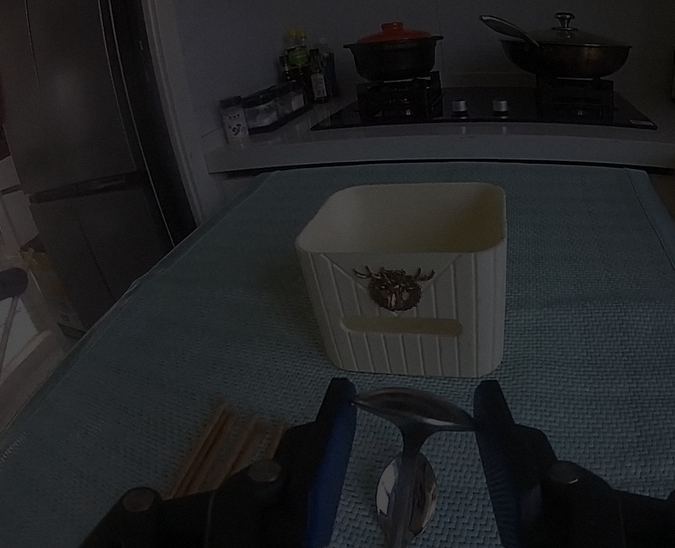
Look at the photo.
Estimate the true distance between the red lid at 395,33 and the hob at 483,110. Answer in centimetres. Somewhere around 30.5 cm.
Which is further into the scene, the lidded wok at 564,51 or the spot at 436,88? Farther: the spot at 436,88
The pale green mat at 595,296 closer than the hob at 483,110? yes
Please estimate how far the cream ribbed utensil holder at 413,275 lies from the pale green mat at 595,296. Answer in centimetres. 23.2 cm
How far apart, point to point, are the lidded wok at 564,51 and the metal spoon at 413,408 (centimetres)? roughly 88.7 cm
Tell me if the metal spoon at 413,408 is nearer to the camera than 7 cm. no
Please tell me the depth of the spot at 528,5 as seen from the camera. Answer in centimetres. Close to 97.9 cm.
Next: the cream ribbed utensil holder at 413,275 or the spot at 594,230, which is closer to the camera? The cream ribbed utensil holder at 413,275, it seems.
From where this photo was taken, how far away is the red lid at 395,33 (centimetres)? About 91.9 cm from the camera.
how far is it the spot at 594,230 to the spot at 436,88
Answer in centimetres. Around 67.7 cm.
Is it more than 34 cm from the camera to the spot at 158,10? yes
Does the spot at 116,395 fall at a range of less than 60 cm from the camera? yes
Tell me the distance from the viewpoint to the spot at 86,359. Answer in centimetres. Roughly 48.1 cm.
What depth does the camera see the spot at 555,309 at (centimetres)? I'd say 38.2 cm.
